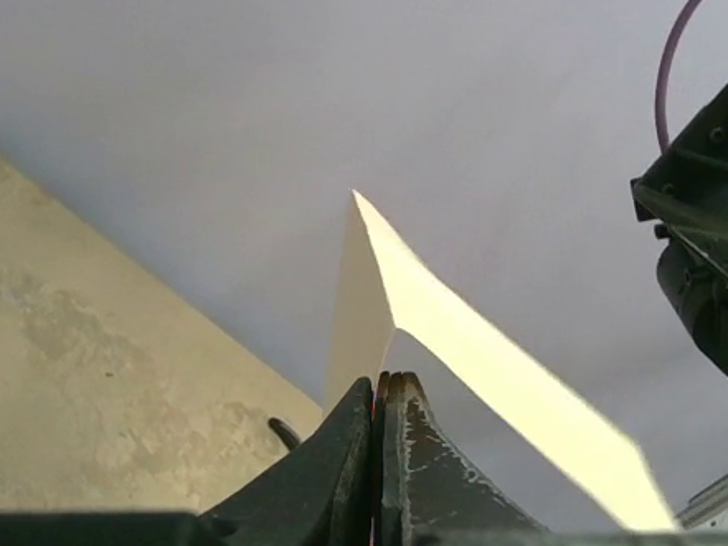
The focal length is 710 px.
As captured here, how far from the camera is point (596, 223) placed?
0.737 metres

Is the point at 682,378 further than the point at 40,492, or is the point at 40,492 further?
the point at 682,378

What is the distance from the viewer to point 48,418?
0.574 m

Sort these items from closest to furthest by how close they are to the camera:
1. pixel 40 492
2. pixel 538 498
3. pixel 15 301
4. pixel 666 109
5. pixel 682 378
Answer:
pixel 40 492 → pixel 15 301 → pixel 666 109 → pixel 682 378 → pixel 538 498

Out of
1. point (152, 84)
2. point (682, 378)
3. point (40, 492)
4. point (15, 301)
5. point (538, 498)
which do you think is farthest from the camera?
point (538, 498)

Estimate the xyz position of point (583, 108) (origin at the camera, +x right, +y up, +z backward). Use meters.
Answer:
(0.218, 0.163, -0.685)

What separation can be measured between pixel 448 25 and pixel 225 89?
232 mm

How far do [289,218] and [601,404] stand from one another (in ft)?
1.410

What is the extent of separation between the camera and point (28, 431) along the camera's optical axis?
0.554 meters

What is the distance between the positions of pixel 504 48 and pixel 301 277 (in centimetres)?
33.1

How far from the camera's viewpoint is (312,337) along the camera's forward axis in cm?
84.0

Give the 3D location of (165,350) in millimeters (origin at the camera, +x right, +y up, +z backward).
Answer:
(-193, -76, -719)

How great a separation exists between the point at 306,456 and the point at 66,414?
546mm

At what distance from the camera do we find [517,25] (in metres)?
0.661

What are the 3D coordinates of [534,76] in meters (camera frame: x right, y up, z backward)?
(0.167, 0.192, -0.679)

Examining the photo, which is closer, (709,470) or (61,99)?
(61,99)

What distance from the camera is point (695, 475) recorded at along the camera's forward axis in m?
0.862

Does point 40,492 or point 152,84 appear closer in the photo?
point 40,492

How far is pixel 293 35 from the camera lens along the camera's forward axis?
695 mm

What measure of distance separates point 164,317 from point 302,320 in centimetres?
15.8

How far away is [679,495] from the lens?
2.885 feet

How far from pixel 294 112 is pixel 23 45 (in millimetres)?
279

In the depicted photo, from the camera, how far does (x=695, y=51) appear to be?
64.5cm
